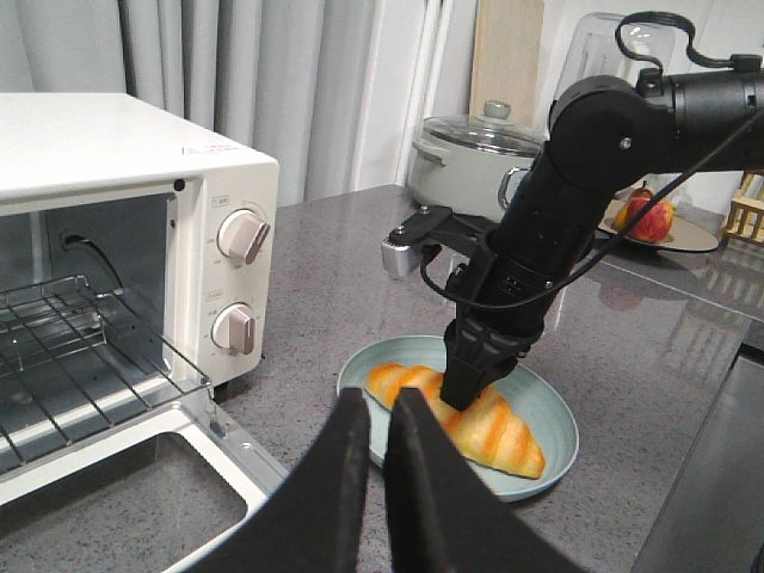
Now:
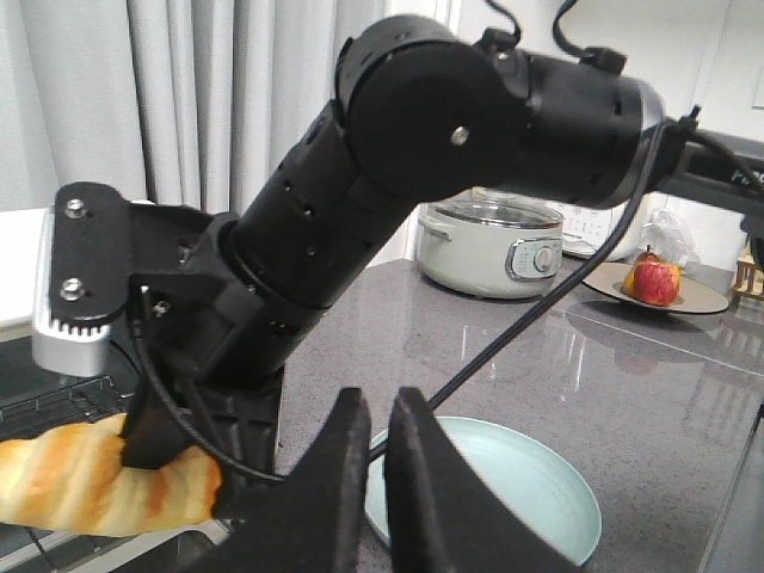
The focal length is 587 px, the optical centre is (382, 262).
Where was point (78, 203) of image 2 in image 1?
moved
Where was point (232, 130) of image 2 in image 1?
[219, 31]
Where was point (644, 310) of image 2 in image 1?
[633, 246]
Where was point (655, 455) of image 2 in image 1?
[635, 383]
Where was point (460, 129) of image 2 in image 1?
moved
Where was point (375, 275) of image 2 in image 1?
[362, 199]
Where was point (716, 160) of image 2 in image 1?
moved
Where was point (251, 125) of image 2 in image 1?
[240, 27]
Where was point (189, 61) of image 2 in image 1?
out of view
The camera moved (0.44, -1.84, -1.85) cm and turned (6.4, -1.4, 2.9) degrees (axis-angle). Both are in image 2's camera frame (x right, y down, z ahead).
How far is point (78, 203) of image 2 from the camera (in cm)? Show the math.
Same point in image 1: it moved, so can't triangulate
Estimated depth ≈ 22.8 cm
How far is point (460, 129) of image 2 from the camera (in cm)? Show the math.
Same point in image 1: it moved, so can't triangulate
Estimated depth ≈ 19.9 cm
